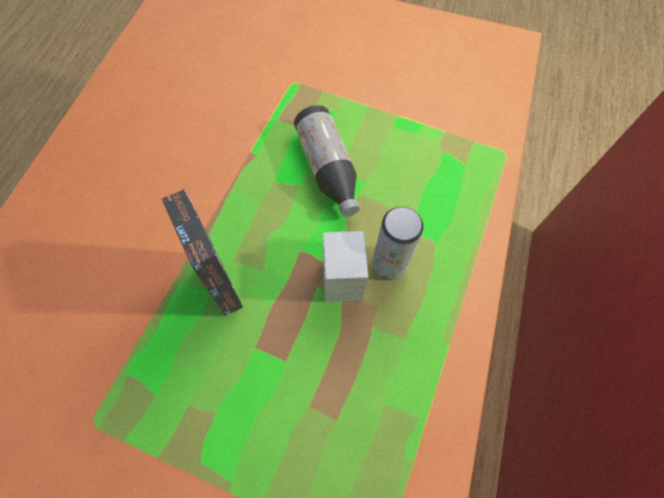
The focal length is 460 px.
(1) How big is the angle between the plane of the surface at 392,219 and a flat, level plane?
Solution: 1°
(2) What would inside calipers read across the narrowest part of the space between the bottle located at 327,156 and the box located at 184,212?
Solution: 18.2 centimeters
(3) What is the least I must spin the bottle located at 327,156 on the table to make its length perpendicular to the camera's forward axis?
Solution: 71°
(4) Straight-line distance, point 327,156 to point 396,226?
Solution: 19.2 centimeters
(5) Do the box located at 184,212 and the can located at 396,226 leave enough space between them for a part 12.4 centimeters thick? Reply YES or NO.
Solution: YES
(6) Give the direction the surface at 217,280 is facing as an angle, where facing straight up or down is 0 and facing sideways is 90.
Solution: 90°
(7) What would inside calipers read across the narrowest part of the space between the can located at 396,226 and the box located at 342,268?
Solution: 1.9 centimeters
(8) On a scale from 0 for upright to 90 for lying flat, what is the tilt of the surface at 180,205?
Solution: 90°
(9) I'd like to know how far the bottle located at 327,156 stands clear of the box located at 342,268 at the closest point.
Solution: 6.0 centimeters
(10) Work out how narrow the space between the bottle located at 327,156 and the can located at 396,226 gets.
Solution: 6.3 centimeters
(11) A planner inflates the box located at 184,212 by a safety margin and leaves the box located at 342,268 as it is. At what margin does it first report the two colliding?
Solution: 11.8 centimeters
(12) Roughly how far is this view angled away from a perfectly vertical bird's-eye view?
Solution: 24°
